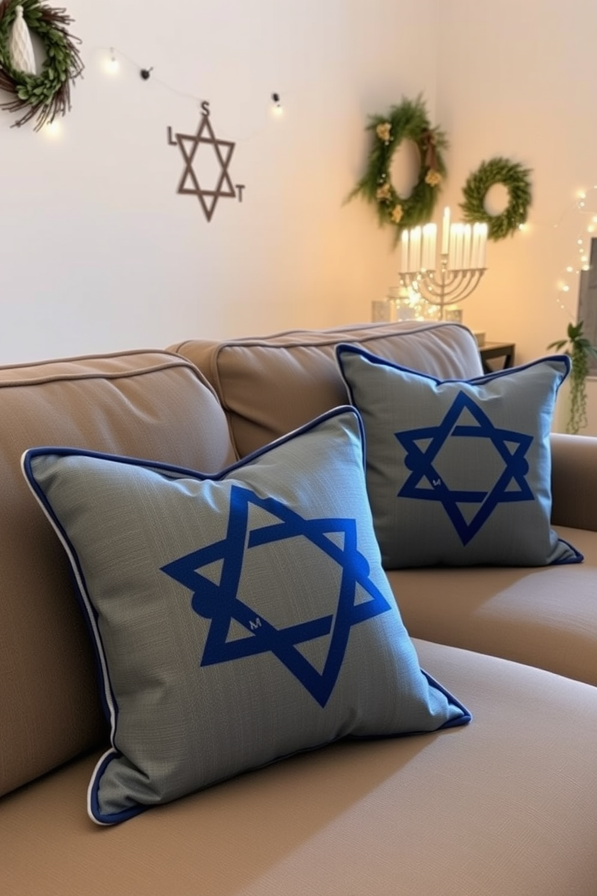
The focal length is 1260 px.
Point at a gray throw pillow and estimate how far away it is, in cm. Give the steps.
Location: (235, 612)
Edge pixels: (30, 451), (399, 734)
Apparent size = √((399 - 30)² + (734 - 451)²) = 465 px
Physical size ≈ 61.0 cm
Depth = focal length · physical size / apparent size = 1260 · 61.0 / 465 = 165.3 cm
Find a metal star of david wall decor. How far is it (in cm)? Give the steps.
Location: (193, 161)
Edge pixels: (201, 103), (210, 220)
Apparent size = √((210 - 201)² + (220 - 103)²) = 117 px
Physical size ≈ 32.3 cm
Depth = focal length · physical size / apparent size = 1260 · 32.3 / 117 = 347.8 cm
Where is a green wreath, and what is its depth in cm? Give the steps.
Location: (382, 158)
Edge pixels: (396, 240), (409, 100)
Apparent size = √((409 - 396)² + (240 - 100)²) = 141 px
Physical size ≈ 46.8 cm
Depth = focal length · physical size / apparent size = 1260 · 46.8 / 141 = 418.2 cm
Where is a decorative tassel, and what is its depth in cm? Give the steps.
Location: (21, 46)
Edge pixels: (16, 7), (25, 73)
Apparent size = √((25 - 16)² + (73 - 7)²) = 67 px
Physical size ≈ 15.4 cm
Depth = focal length · physical size / apparent size = 1260 · 15.4 / 67 = 289.6 cm
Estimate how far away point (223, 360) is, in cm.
215.3
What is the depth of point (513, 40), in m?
4.129
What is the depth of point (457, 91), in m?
4.321
